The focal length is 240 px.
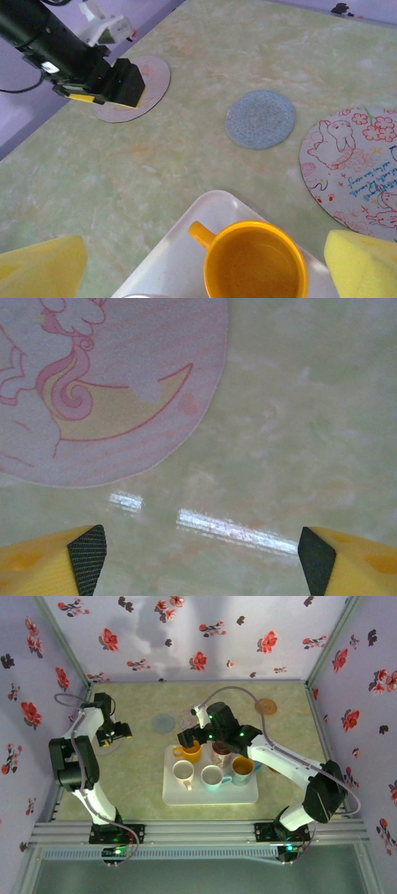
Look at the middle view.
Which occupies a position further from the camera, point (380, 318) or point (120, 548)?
point (120, 548)

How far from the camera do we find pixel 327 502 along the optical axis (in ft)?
0.536

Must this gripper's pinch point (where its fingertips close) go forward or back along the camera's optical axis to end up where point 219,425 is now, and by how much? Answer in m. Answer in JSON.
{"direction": "forward", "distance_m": 0.048}

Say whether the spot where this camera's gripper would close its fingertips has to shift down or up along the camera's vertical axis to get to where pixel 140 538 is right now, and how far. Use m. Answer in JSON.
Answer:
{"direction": "down", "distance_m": 0.032}

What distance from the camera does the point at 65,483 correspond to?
15.0cm

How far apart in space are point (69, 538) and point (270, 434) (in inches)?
4.54

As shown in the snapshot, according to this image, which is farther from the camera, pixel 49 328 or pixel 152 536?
pixel 152 536

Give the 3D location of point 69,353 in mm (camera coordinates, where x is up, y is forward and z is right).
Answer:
(49, 127, -68)

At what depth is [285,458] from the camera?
152mm

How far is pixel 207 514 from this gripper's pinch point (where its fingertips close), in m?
0.068

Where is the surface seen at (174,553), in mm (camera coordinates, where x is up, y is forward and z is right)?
(-74, 170, -17)

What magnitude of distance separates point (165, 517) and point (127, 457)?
47mm

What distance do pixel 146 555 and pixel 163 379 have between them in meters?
0.119

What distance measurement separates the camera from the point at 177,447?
0.146 metres

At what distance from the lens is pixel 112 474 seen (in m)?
0.149

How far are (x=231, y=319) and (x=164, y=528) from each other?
5.23 inches

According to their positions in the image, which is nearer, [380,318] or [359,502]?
[380,318]

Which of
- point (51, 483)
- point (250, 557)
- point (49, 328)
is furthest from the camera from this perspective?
point (250, 557)

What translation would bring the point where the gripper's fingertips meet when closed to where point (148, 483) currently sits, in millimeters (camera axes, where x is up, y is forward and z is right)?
(7, 57, -33)

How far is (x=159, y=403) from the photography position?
0.137 metres

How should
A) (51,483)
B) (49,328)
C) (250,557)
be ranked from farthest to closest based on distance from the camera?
(250,557), (51,483), (49,328)

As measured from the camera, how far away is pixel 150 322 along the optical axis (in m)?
0.123

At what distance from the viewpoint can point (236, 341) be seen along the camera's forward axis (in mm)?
129

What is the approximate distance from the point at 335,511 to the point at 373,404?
2.91 inches

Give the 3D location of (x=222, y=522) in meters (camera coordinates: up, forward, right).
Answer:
(-0.051, 0.164, 0.016)

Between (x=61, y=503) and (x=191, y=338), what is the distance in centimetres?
12.8

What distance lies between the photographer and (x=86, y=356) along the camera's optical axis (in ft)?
0.420
